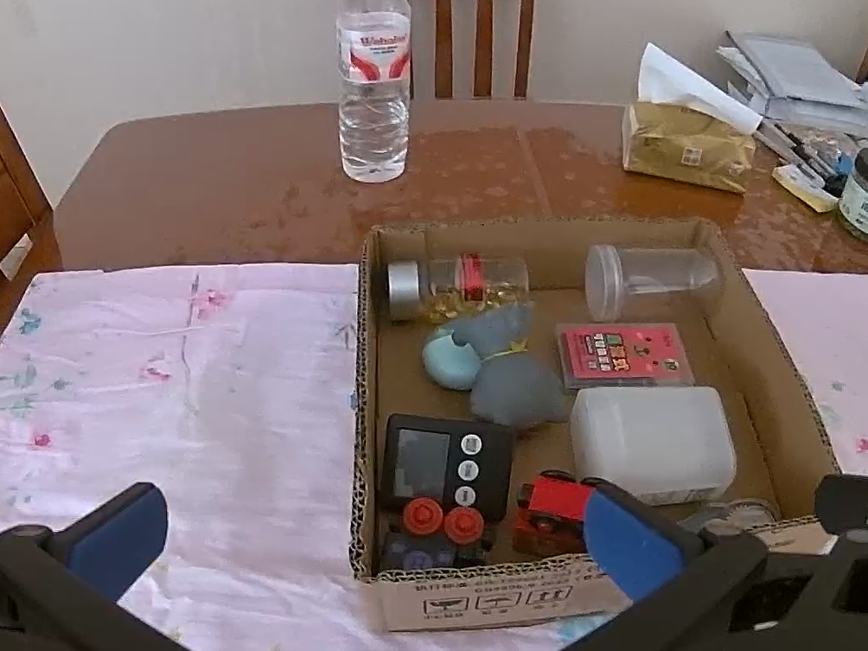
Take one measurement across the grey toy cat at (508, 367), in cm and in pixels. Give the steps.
Real span: about 6.8 cm
Endpoints: (493, 309), (525, 429)
Apparent span = sqrt((525 - 493)^2 + (429 - 309)^2) = 124 px
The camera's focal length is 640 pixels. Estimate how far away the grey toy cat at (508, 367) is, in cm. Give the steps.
Distance from the camera = focal length * real span / apparent span = 640 * 6.8 / 124 = 35.1 cm
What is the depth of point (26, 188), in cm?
57.9
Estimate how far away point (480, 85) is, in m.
1.25
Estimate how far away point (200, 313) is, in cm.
46.5
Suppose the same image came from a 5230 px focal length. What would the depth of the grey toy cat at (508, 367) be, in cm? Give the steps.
Distance from the camera = focal length * real span / apparent span = 5230 * 6.8 / 124 = 286.8 cm
